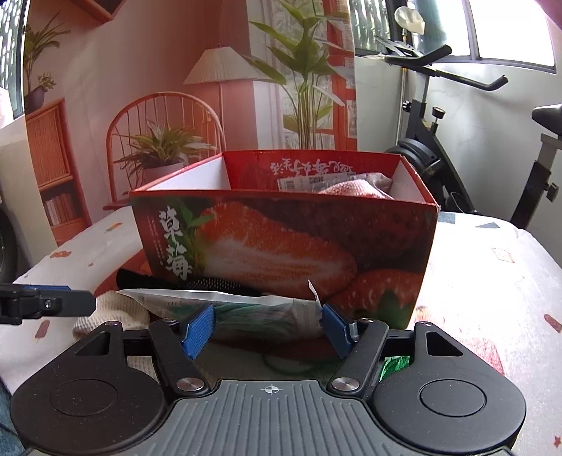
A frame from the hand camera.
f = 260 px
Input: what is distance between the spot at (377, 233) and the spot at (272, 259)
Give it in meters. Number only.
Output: 0.095
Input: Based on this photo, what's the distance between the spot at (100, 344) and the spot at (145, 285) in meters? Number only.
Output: 0.209
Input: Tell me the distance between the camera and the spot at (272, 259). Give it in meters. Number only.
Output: 0.235
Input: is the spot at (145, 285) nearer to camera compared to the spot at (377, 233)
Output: No
